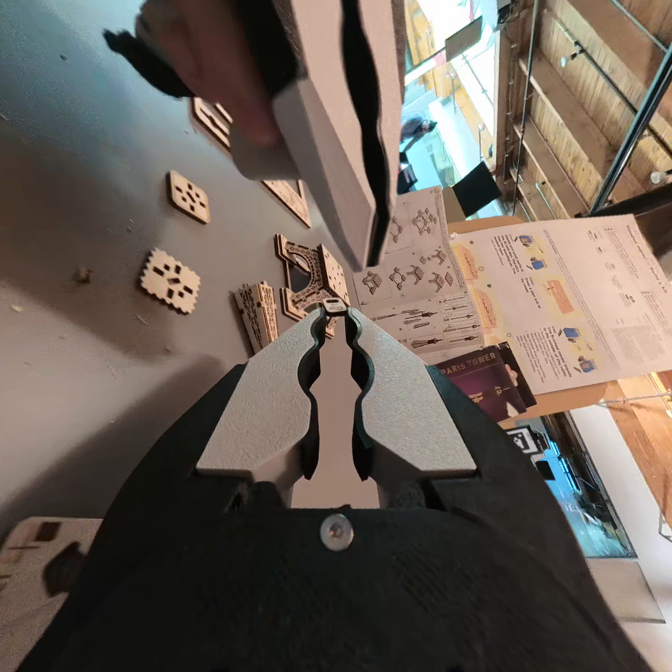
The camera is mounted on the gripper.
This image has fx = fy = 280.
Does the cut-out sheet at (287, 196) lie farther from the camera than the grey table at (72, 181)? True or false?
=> True.
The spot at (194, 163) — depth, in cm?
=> About 19.4 cm.
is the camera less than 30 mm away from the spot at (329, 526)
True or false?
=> False.
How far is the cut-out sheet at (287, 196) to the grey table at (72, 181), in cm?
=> About 22.4 cm.
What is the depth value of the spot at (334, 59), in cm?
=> About 8.5 cm.
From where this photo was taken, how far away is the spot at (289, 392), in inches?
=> About 3.3 in.
